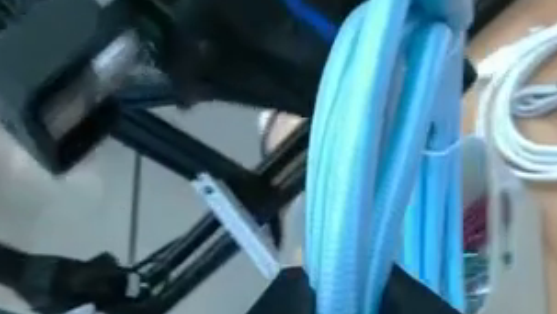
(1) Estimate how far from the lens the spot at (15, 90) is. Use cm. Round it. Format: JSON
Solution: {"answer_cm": 14}
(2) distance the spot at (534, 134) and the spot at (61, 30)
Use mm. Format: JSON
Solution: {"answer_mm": 404}
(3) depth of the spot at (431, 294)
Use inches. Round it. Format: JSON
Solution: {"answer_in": 3}
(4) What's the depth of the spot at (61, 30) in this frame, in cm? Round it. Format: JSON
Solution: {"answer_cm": 15}
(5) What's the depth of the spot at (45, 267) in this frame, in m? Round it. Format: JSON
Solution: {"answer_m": 0.71}
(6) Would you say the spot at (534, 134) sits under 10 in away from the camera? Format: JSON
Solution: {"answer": false}
